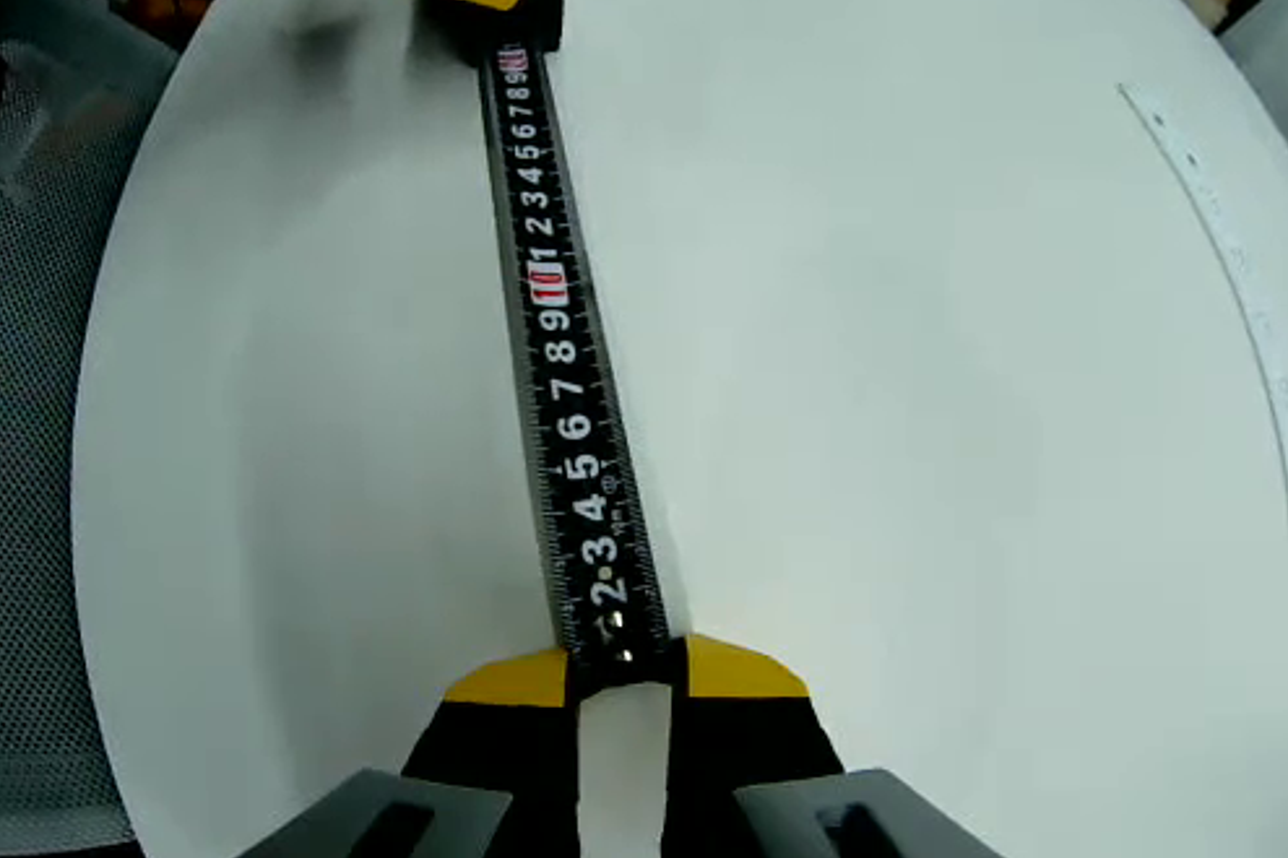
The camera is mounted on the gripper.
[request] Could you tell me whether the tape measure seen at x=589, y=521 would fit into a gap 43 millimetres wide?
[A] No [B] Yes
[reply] [B] Yes
